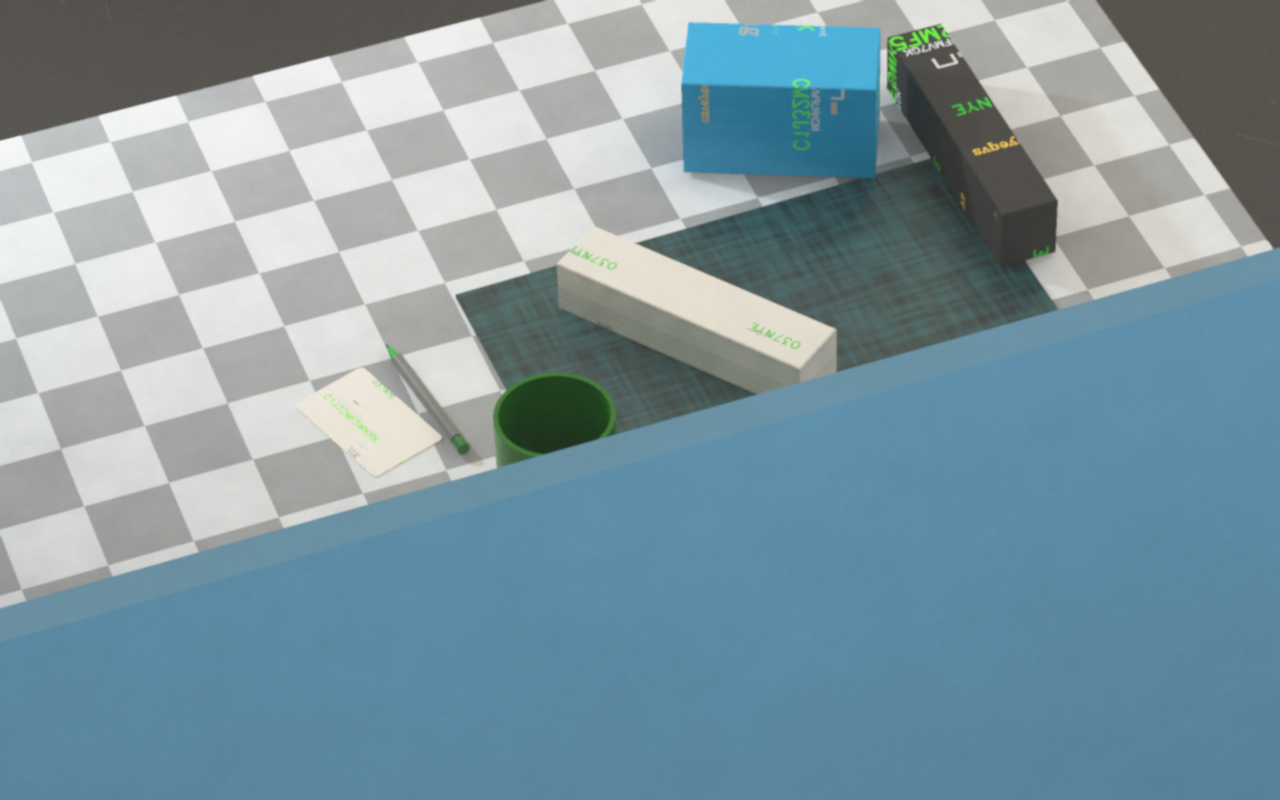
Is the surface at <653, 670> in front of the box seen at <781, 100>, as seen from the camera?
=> Yes.
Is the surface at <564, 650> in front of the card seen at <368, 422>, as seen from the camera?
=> Yes.
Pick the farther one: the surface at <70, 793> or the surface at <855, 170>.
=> When the surface at <70, 793> and the surface at <855, 170> are compared by camera distance, the farther is the surface at <855, 170>.
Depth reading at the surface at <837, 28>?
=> Along the camera's viewing axis, the surface at <837, 28> is 9.9 feet out.
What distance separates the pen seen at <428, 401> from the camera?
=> Looking through the camera, the pen seen at <428, 401> is about 9.5 feet away.
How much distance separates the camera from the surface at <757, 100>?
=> The photo places the surface at <757, 100> at a depth of 9.8 feet.
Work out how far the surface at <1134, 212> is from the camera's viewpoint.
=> The camera sees the surface at <1134, 212> at a depth of 9.9 feet.
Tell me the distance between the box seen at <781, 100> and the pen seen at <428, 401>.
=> Straight-line distance, the box seen at <781, 100> to the pen seen at <428, 401>: 1.0 feet.
